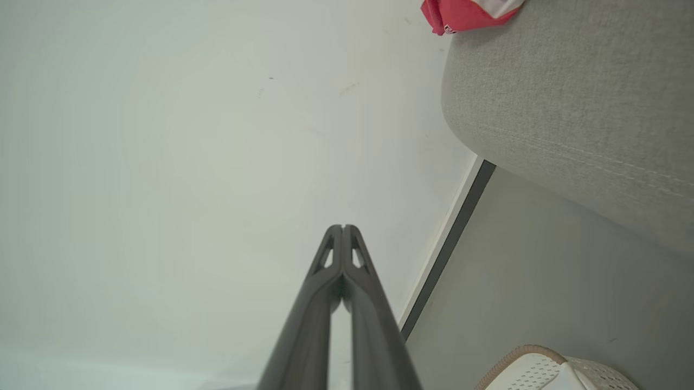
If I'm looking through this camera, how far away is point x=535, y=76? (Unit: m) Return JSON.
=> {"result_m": 0.200}
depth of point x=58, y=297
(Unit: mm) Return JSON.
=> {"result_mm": 751}
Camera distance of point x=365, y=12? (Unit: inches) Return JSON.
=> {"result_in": 20.4}
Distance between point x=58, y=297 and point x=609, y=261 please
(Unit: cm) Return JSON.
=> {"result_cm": 136.1}
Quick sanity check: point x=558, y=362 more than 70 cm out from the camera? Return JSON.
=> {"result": false}
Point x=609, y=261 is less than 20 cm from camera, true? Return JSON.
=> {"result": false}
